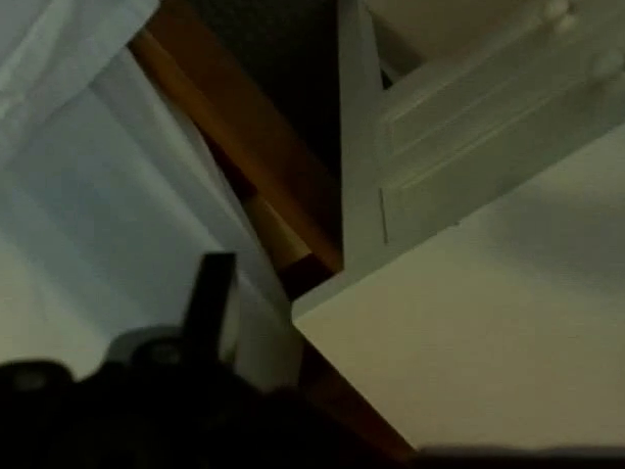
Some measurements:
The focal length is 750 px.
viewer distance to the spot at pixel (21, 11):
41.6 cm.
far object the spot at pixel (245, 384) vs the spot at pixel (224, 34):
The spot at pixel (224, 34).
the spot at pixel (350, 324)/the spot at pixel (63, 273) closer to camera:
The spot at pixel (63, 273).
the spot at pixel (245, 384) / the spot at pixel (155, 230) distance:
37.0 cm.
the spot at pixel (546, 93) observed depth:
49.9 cm.
